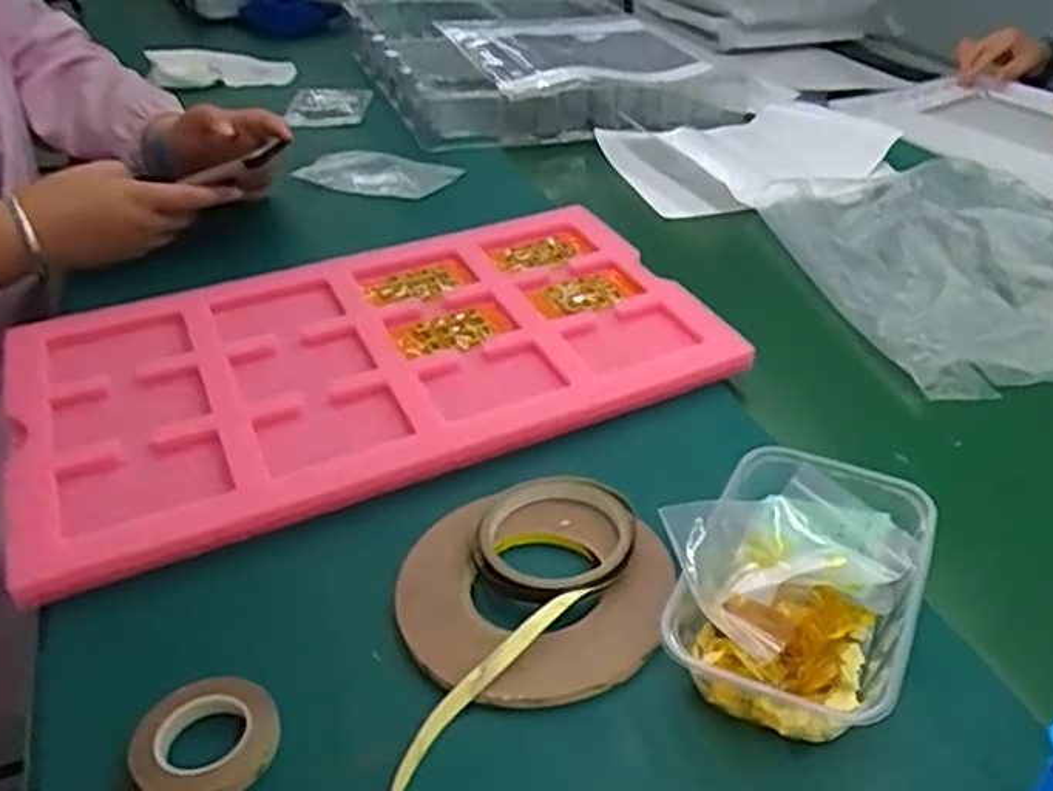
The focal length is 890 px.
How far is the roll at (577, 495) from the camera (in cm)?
53.0
